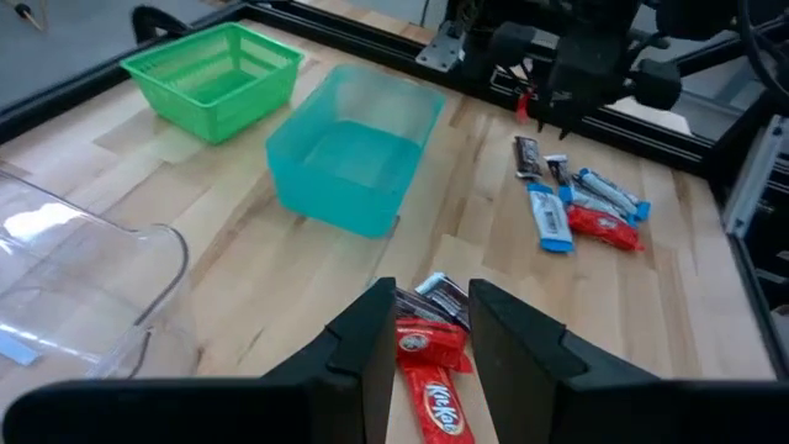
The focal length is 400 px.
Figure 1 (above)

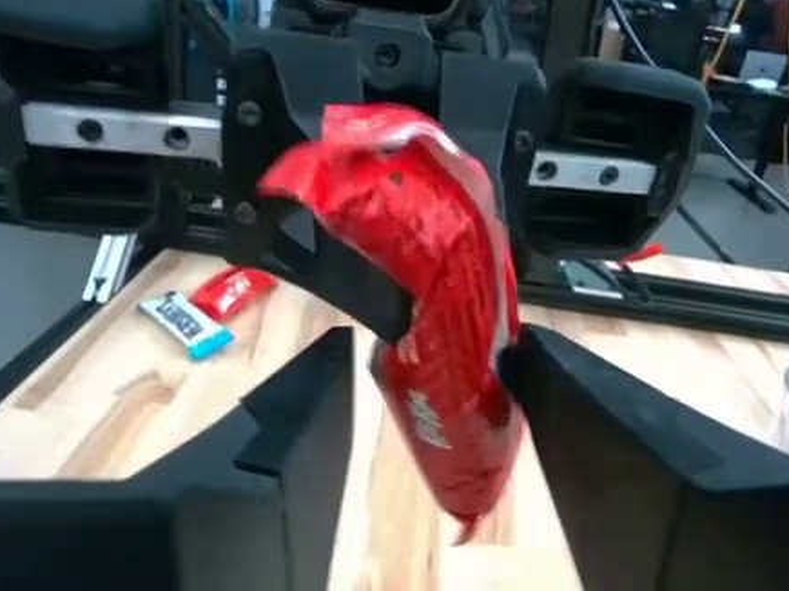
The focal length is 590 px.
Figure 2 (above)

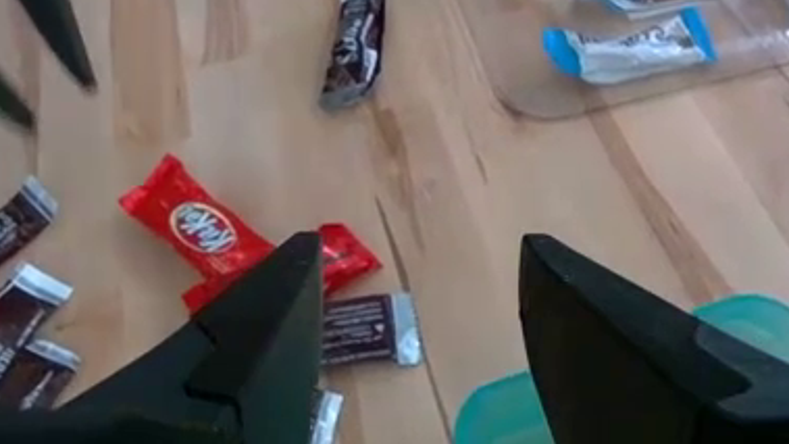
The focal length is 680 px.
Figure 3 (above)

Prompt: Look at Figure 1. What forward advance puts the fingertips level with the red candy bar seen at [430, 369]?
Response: 13.3 cm.

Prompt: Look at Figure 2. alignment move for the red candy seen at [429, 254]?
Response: 0.6 cm to the left, 2.8 cm up.

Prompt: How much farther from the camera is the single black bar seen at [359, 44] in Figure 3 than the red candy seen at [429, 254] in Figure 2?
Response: 29.4 cm.

